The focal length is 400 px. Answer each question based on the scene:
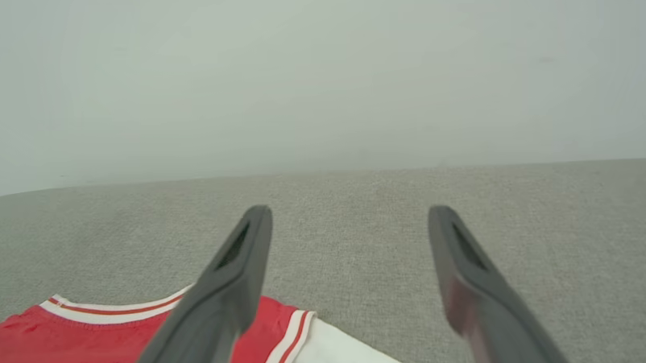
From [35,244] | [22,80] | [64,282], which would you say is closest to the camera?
[64,282]

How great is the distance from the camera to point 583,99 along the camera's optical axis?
0.544 meters

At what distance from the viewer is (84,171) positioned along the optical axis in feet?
2.698

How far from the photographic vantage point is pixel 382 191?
1.405ft

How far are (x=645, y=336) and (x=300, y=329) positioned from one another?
0.224 m

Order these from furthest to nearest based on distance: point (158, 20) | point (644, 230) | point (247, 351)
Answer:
1. point (158, 20)
2. point (644, 230)
3. point (247, 351)

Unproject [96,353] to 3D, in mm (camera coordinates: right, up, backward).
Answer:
(-158, -120, -275)

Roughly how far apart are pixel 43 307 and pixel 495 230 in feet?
1.313

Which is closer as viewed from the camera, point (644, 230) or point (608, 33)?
point (644, 230)

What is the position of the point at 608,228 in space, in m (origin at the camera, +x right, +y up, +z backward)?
(0.244, -0.040, -0.317)

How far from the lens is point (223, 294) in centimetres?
7.9

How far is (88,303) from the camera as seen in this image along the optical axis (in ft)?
1.141

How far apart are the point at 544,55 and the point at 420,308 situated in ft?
1.430

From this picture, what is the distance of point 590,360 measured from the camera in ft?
0.734

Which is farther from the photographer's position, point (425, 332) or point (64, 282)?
point (64, 282)

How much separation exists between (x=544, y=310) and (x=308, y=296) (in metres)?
0.170

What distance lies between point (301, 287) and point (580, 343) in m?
0.199

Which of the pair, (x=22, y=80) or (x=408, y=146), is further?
(x=22, y=80)

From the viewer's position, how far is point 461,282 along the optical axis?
82mm

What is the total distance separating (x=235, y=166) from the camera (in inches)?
28.82

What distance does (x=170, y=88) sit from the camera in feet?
2.227

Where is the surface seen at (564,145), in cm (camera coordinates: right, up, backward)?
(37.2, 5.7, -58.4)

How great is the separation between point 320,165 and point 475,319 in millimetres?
619
